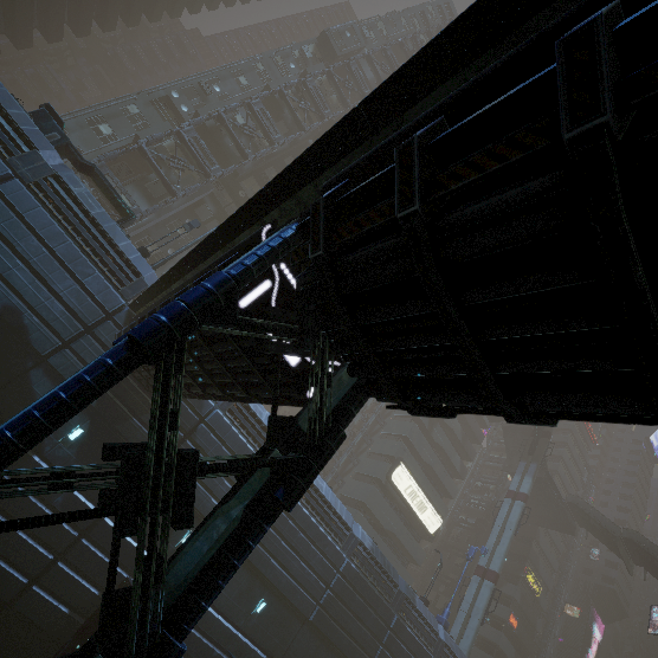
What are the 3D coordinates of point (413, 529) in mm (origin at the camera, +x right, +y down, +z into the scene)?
(9865, 23459, 43241)

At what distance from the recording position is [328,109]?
4116 centimetres

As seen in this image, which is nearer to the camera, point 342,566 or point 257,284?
point 257,284

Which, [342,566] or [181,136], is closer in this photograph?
[342,566]

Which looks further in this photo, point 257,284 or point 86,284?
point 86,284

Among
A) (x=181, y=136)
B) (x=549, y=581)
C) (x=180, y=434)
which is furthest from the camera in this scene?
(x=549, y=581)

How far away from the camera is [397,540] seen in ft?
133

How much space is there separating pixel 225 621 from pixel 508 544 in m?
31.0

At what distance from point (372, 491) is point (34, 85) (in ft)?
221

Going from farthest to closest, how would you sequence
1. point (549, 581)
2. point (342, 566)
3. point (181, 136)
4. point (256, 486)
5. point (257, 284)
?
point (549, 581) > point (181, 136) > point (342, 566) > point (257, 284) > point (256, 486)

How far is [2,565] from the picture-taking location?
506 inches

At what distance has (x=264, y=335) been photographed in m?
6.09

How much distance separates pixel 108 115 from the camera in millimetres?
30221

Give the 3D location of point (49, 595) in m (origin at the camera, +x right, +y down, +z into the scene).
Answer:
(-10.16, 9.71, 13.49)

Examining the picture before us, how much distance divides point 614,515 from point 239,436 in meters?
89.8

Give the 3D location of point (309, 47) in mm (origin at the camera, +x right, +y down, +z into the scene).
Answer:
(-2207, -31784, 44175)

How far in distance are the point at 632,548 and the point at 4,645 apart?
186 ft

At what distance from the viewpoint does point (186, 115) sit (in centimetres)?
3410

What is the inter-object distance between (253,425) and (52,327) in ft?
32.4

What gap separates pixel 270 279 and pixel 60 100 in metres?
67.8

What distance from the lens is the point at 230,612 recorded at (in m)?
17.4

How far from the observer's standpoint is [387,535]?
134ft

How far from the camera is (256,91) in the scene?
128ft
